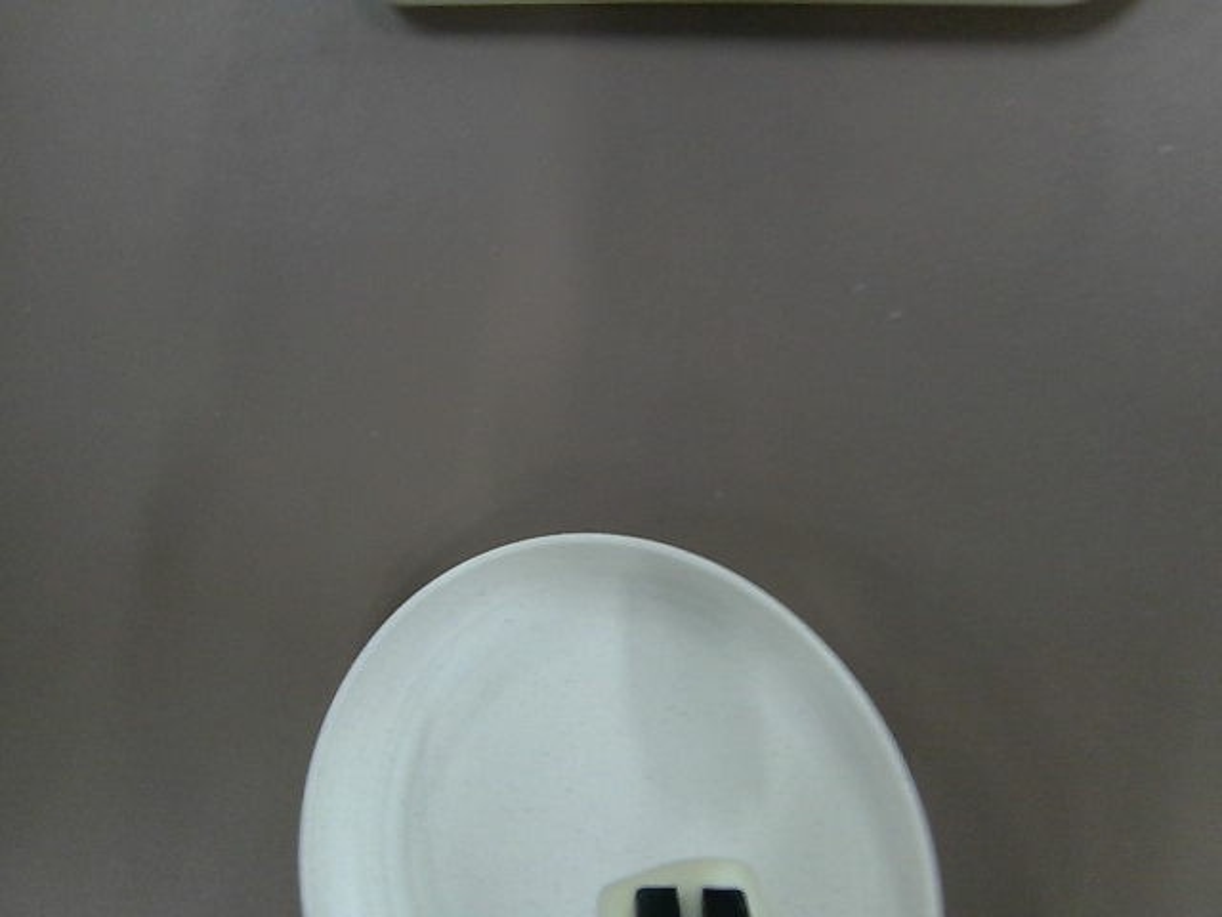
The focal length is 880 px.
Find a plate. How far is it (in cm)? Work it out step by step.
Pixel: (587, 711)
Edges: (323, 725), (883, 725)
Size in the image = 883 − 323 = 560 px
Actual size ≈ 17.8 cm
Depth = focal length × actual size / size in the image = 880 × 17.8 / 560 = 28.0 cm
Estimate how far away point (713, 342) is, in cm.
29.8
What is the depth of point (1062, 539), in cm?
25.3
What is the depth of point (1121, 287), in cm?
25.7
